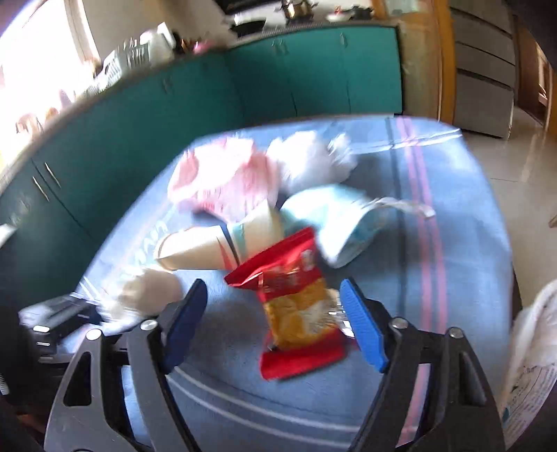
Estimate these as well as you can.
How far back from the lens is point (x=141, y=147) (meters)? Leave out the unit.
0.742
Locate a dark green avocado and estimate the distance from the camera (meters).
Not in this picture.
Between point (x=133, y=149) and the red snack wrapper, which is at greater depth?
point (x=133, y=149)
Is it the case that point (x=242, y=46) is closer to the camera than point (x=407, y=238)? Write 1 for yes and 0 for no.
0
